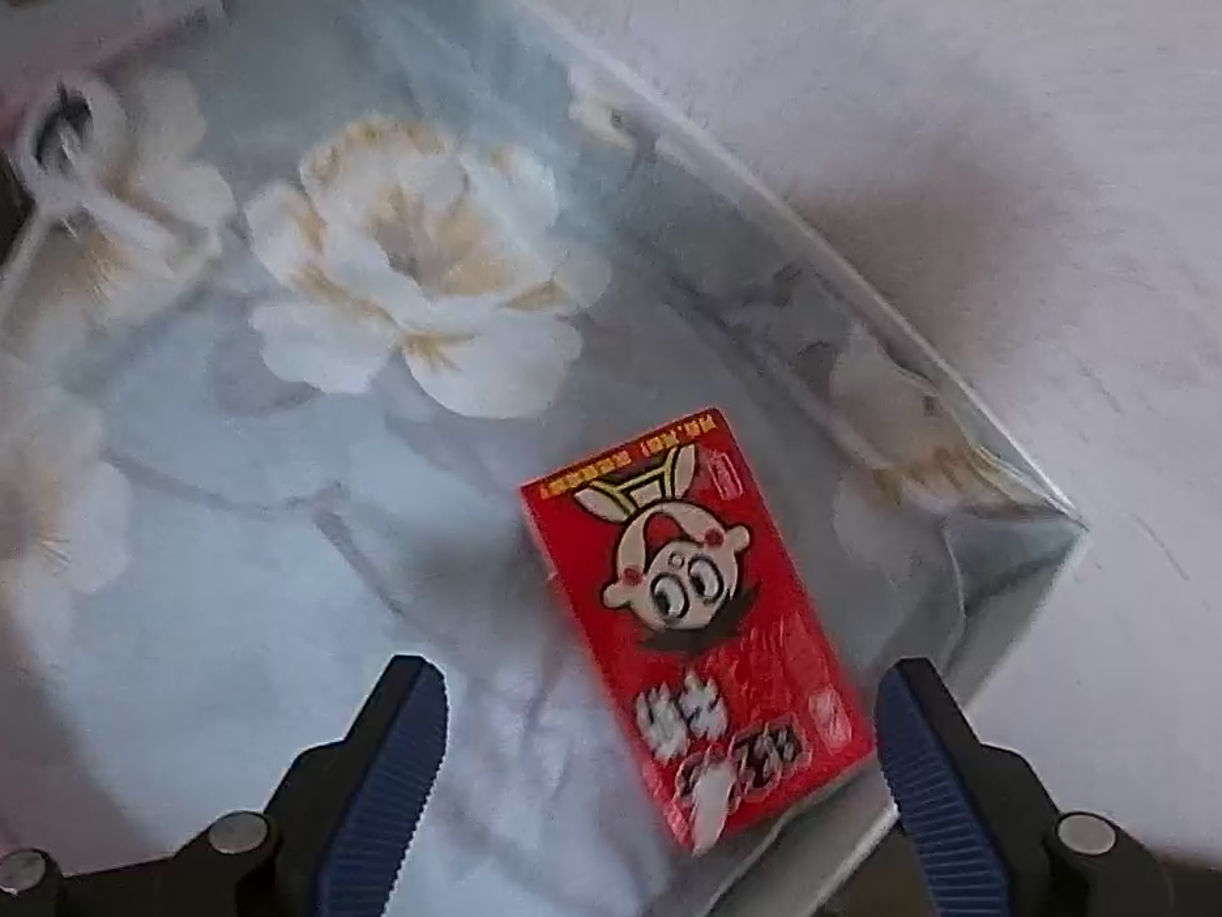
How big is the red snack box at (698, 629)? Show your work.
True span ≈ 8.2 cm
Endpoints: (613, 449), (783, 809)
Span in pixels = √((783 − 613)² + (809 − 449)²) = 398 px
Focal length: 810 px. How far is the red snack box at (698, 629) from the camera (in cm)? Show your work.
Depth = focal length × true span ÷ span in pixels = 810 × 8.2 ÷ 398 = 16.7 cm
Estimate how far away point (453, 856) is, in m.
0.160
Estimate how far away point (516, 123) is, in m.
0.217
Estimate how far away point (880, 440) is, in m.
0.200
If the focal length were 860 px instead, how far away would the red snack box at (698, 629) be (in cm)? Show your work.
Depth = focal length × true span ÷ span in pixels = 860 × 8.2 ÷ 398 = 17.7 cm
